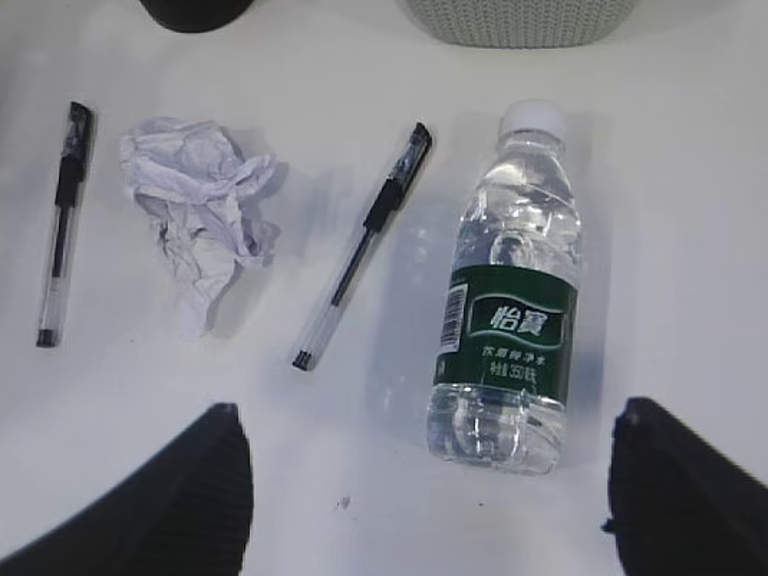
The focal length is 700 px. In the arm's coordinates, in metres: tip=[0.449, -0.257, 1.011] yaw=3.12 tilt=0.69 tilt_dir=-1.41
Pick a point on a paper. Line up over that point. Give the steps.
Paper: at (198, 208)
Going straight down, the gripper lands at: (480, 440)
Gap right in the picture ≈ -0.136 m
Gap up in the picture ≈ 0.114 m
Picture right, in the arm's axes = (cos(yaw), sin(yaw)) = (cos(3.12), sin(3.12)) = (-1.000, 0.022)
Picture up, in the arm's axes = (-sin(yaw), cos(yaw)) = (-0.022, -1.000)
Move = gap right * picture right + gap up * picture up = -0.136 * (-1.000, 0.022) + 0.114 * (-0.022, -1.000) = (0.133, -0.117) m
Target = tip + move = (0.449, -0.257) + (0.133, -0.117) = (0.582, -0.374) m
Distance to move = sqrt(0.133^2 + (-0.117)^2) = 0.177 m
Already lined up (within 0.02 m)? 0.177 >= 0.02, so no
